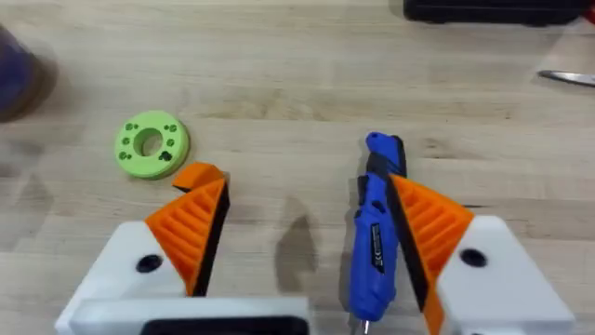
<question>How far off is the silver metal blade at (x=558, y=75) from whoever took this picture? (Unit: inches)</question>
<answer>around 17.0 inches</answer>
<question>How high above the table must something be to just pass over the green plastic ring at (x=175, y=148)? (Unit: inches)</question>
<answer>around 0.9 inches</answer>
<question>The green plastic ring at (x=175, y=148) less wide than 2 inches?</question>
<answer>no</answer>
